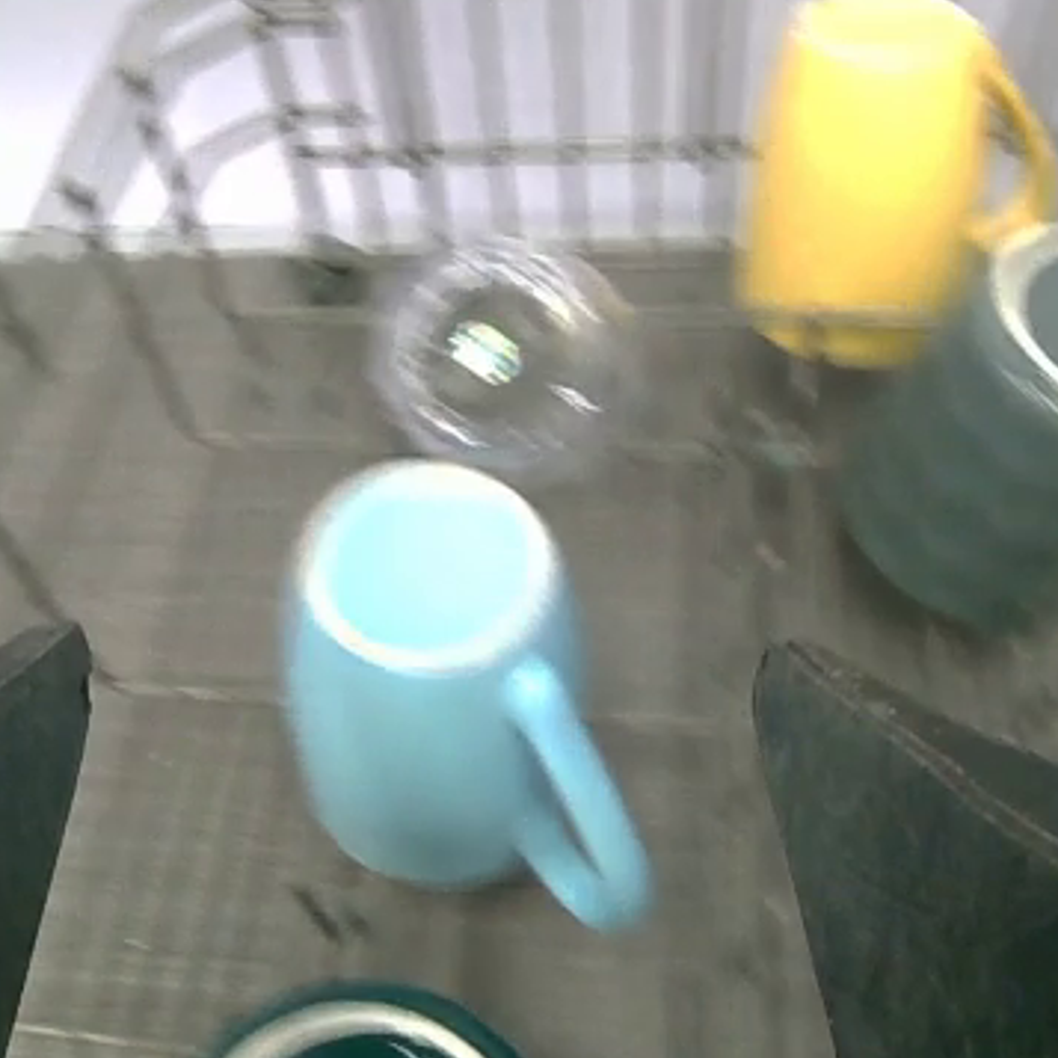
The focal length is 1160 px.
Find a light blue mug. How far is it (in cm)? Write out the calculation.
Pixel: (454, 774)
Opposite edges: (296, 752), (582, 672)
Apparent span = √((582 - 296)² + (752 - 672)²) = 297 px
Actual span ≈ 7.7 cm
Distance from the camera = focal length · actual span / apparent span = 1160 · 7.7 / 297 = 30.1 cm
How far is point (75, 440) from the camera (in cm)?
49.8
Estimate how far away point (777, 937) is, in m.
0.343
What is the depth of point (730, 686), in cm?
39.3
